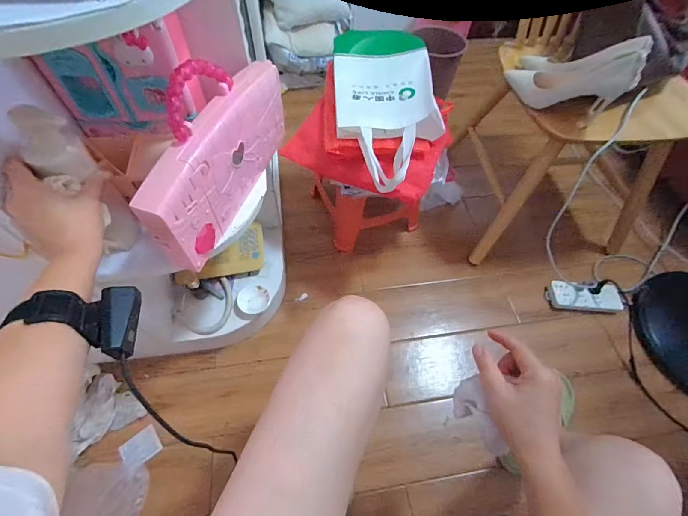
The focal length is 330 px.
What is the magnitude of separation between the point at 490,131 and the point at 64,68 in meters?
1.49

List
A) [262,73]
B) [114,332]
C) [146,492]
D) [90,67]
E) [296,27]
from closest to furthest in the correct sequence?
[114,332] → [90,67] → [262,73] → [146,492] → [296,27]

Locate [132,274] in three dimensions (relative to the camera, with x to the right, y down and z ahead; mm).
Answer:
(-333, 26, 527)

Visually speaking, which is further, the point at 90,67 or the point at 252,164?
the point at 252,164

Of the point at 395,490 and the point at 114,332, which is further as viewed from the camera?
the point at 395,490

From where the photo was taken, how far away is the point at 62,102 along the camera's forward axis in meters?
0.47

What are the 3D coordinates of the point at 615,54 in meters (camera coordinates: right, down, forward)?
(0.494, -0.369, 0.608)

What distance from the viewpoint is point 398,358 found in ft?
2.75

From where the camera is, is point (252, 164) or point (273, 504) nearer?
point (273, 504)

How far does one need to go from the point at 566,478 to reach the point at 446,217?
0.92m

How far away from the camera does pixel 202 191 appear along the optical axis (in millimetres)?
452

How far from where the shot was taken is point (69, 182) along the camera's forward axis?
15.31 inches

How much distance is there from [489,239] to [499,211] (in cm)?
8.7

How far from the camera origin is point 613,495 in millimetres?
331

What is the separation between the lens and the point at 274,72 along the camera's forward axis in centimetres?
55.0

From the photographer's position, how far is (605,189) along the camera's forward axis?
42.29 inches

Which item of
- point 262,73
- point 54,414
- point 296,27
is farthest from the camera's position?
point 296,27

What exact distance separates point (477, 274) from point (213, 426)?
79.7cm

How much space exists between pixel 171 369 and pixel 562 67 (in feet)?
3.53

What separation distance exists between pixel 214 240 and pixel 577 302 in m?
0.97

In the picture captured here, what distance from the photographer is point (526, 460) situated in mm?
319

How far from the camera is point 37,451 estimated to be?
0.766ft

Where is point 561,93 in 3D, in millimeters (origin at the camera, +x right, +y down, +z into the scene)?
(452, -342, 695)
